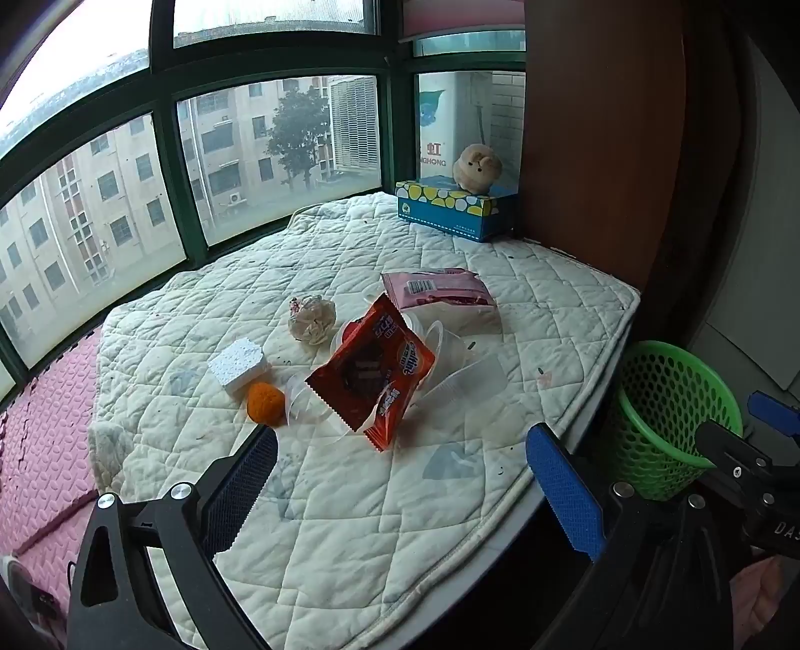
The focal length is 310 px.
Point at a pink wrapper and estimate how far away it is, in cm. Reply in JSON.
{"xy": [434, 285], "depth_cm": 34.4}
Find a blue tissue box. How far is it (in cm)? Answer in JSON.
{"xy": [434, 201], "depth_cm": 56.3}
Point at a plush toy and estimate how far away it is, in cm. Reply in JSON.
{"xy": [479, 165], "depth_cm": 46.6}
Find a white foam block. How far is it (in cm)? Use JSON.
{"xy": [240, 362], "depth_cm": 30.4}
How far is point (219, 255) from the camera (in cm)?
60.1
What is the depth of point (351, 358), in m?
0.239
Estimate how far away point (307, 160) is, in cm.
68.2
